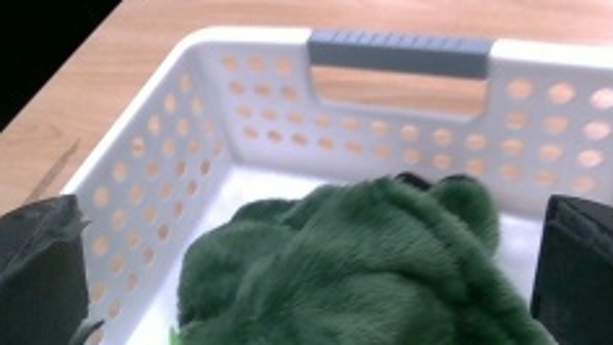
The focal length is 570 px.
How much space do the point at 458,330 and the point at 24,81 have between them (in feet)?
3.77

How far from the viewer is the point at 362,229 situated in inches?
7.50

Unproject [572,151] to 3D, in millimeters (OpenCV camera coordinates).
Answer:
(107, -8, 237)

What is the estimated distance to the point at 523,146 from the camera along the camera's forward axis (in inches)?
9.64

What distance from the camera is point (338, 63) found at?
253mm

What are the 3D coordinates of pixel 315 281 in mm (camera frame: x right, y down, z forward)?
(2, 35, 179)

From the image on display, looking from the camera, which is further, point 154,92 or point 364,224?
point 154,92

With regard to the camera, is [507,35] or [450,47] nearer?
[450,47]

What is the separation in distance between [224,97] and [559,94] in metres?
0.16

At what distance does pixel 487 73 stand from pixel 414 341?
10.9 cm

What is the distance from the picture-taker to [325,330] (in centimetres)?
16.7

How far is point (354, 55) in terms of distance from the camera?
24.8 cm

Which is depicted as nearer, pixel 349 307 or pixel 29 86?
pixel 349 307

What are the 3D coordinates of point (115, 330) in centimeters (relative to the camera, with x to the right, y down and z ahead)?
(-8.8, 7.3, 25.2)

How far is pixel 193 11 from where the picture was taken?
45.4cm

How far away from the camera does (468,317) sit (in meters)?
0.20

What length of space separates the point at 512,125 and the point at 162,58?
0.27m

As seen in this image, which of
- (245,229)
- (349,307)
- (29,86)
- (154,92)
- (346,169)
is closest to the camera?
(349,307)

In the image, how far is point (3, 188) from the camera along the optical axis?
35.7cm

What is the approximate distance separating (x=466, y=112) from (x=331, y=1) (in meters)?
0.15

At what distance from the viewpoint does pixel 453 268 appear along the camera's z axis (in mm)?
191

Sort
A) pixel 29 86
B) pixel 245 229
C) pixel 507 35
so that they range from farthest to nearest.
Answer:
pixel 29 86 → pixel 507 35 → pixel 245 229

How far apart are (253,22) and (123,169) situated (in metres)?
0.21
